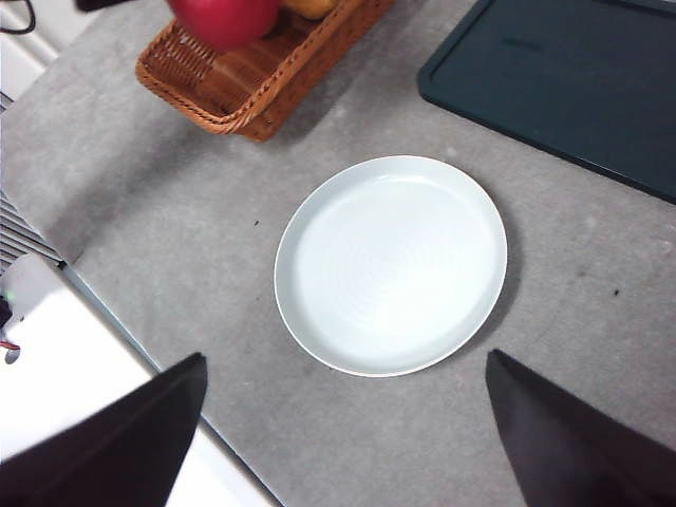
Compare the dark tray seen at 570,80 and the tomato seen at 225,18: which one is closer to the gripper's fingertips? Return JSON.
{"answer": "tomato"}
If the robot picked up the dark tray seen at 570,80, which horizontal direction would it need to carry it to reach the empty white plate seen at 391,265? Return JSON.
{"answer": "left"}
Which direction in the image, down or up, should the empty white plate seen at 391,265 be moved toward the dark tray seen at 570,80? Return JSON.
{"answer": "up"}
